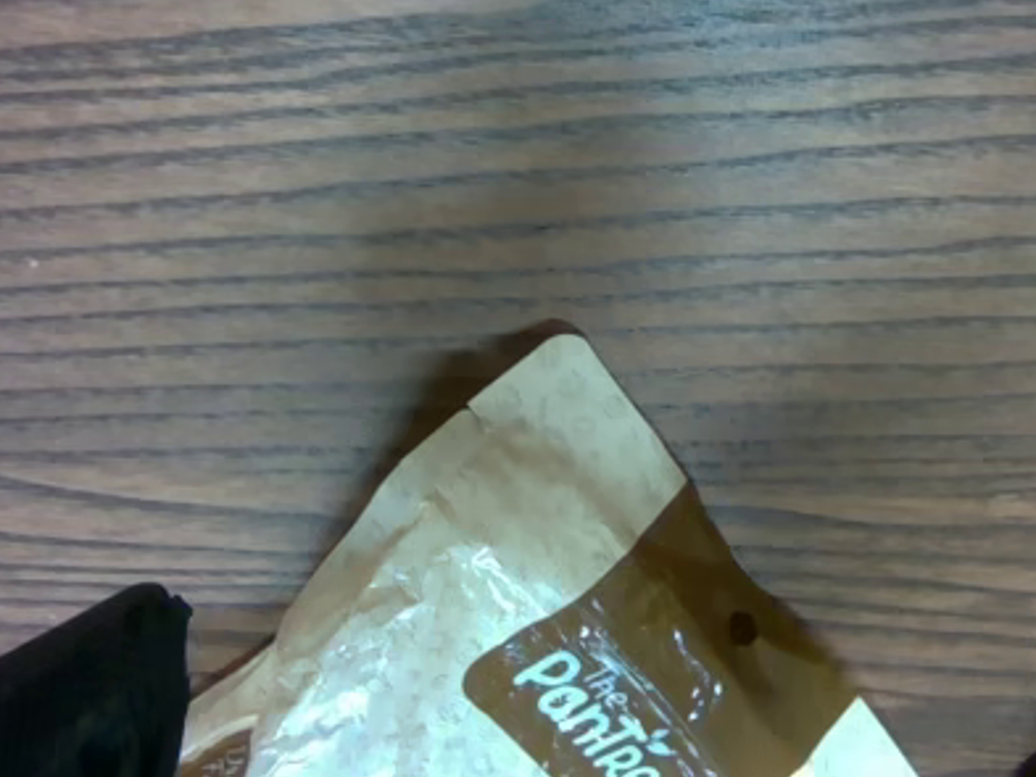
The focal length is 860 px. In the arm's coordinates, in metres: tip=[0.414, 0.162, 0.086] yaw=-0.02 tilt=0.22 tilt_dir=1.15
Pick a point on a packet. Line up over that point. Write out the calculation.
Packet: pixel (531, 649)
Where the gripper would land: (603, 394)
Error right in the image ≈ -0.015 m
Error up in the image ≈ -0.046 m
Image right, in the arm's axes = (cos(yaw), sin(yaw)) = (cos(-0.02), sin(-0.02)) = (1.000, -0.020)
Image up, in the arm's axes = (-sin(yaw), cos(yaw)) = (0.020, 1.000)
Move = error right · image right + error up · image up = -0.015 · (1.000, -0.020) + (-0.046) · (0.020, 1.000) = (-0.016, -0.046) m
Target = tip + move = (0.414, 0.162) + (-0.016, -0.046) = (0.398, 0.116) m
Distance to move = √((-0.016)² + (-0.046)²) = 0.049 m
Already lined up (within 0.02 m)? 0.049 ≥ 0.02, so no
